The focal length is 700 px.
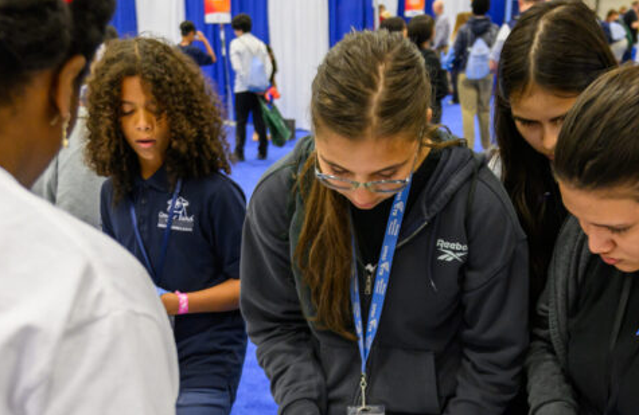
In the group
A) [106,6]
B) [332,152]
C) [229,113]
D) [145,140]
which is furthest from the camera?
[229,113]

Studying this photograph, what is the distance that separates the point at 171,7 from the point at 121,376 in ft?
35.0

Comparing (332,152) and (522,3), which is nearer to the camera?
(332,152)

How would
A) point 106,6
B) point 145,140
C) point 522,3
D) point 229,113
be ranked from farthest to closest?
point 229,113 → point 522,3 → point 145,140 → point 106,6

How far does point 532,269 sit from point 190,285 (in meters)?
1.00

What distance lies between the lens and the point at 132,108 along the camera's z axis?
79.8 inches

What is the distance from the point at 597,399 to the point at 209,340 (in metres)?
1.15

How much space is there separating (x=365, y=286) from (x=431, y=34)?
6650mm

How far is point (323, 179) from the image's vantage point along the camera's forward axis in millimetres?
1394

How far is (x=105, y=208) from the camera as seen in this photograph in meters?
2.26

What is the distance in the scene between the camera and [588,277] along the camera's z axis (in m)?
1.37

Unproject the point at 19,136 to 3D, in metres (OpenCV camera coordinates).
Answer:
(-0.27, -0.06, 0.60)

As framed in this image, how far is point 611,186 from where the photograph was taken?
113cm

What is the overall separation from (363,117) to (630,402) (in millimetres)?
683

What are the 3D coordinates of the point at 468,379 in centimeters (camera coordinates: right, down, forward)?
(31, 37, 150)

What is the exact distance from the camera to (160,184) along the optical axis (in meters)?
2.11

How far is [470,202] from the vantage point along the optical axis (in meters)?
1.47

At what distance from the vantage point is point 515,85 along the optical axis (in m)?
1.59

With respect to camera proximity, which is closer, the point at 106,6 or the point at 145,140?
the point at 106,6

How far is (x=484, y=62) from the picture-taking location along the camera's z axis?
7750mm

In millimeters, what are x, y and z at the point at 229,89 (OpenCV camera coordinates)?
(-1284, -1618, 9861)

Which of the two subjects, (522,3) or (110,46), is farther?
(522,3)

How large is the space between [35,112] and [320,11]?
880 centimetres
